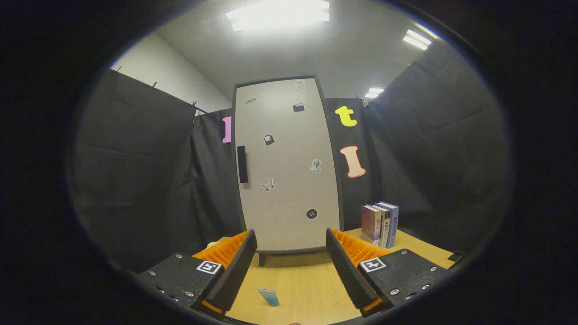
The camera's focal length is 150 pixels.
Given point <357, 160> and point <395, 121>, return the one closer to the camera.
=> point <395, 121>
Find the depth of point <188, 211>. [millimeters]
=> 1041 mm
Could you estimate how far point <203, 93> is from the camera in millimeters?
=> 2012 mm
